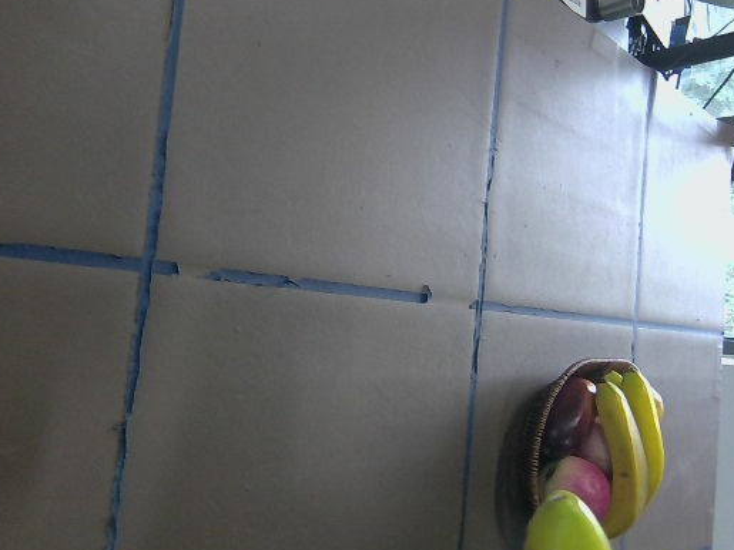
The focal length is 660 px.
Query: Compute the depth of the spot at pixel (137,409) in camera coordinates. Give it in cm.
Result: The depth of the spot at pixel (137,409) is 45.3 centimeters.
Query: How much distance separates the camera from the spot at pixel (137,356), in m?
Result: The spot at pixel (137,356) lies at roughly 0.452 meters from the camera.
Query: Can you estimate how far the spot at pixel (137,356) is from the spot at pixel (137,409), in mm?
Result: The 3D distance between the spot at pixel (137,409) and the spot at pixel (137,356) comes to 36 millimeters.
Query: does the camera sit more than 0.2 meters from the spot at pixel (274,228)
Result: yep
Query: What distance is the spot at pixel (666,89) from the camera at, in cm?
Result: The spot at pixel (666,89) appears at a camera distance of 109.0 centimeters.
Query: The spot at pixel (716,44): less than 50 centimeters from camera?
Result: nope
